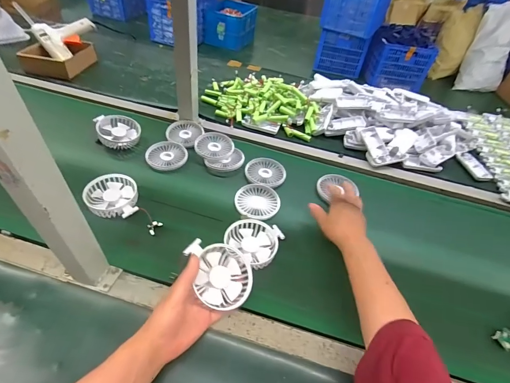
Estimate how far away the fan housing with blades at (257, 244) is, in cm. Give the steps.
Edge pixels: (230, 224), (272, 260)
True size ≈ 9.7 cm
Size in pixels = √((272 − 230)² + (260 − 224)²) = 55 px
Focal length ≈ 290 px
Distance = focal length × true size ÷ size in pixels = 290 × 9.7 ÷ 55 = 51.1 cm
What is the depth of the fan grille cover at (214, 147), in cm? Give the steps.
Edge pixels: (193, 146), (234, 146)
True size ≈ 9.5 cm
Size in pixels = 234 − 193 = 41 px
Distance = focal length × true size ÷ size in pixels = 290 × 9.5 ÷ 41 = 67.2 cm
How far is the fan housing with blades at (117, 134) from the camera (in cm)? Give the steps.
Edge pixels: (95, 131), (141, 131)
True size ≈ 10.6 cm
Size in pixels = 141 − 95 = 46 px
Distance = focal length × true size ÷ size in pixels = 290 × 10.6 ÷ 46 = 66.8 cm
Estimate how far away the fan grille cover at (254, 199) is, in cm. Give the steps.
Edge pixels: (234, 202), (280, 202)
True size ≈ 9.4 cm
Size in pixels = 280 − 234 = 46 px
Distance = focal length × true size ÷ size in pixels = 290 × 9.4 ÷ 46 = 59.3 cm
